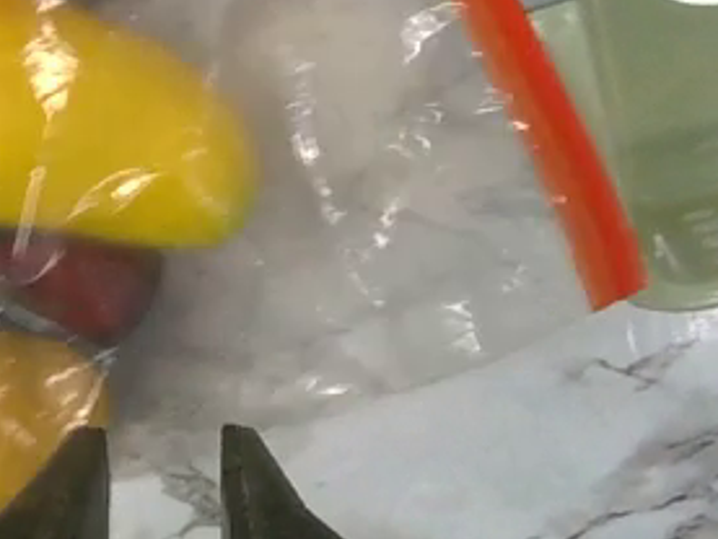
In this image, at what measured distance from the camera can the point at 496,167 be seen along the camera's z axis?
295mm

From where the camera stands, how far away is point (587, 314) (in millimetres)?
298

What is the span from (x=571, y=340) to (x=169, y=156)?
126 mm

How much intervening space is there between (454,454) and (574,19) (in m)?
0.149

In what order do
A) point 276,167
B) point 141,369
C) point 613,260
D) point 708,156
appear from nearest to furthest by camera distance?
point 613,260 < point 708,156 < point 276,167 < point 141,369

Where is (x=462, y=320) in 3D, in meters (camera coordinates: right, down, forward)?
(0.029, 0.015, 0.304)

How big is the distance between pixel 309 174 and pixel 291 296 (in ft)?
0.123

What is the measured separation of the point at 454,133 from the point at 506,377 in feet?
0.237

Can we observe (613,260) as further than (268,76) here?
No

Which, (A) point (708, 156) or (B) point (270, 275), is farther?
(B) point (270, 275)

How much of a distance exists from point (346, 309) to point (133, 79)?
97mm

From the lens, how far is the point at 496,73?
20.9 cm

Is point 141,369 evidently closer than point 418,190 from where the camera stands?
No

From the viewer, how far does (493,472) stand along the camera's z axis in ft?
1.020

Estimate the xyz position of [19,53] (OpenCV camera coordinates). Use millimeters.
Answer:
(-83, -53, 242)

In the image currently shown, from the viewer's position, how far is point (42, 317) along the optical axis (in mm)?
266

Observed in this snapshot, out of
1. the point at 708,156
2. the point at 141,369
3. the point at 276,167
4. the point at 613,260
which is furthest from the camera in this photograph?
the point at 141,369

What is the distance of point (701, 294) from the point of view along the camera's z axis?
21.4 centimetres

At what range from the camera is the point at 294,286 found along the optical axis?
310 millimetres

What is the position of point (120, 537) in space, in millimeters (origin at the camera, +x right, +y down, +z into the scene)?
(-81, 91, 336)

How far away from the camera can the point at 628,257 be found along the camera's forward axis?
0.699 ft

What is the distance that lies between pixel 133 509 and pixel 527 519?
12.7cm

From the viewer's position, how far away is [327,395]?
0.315 metres
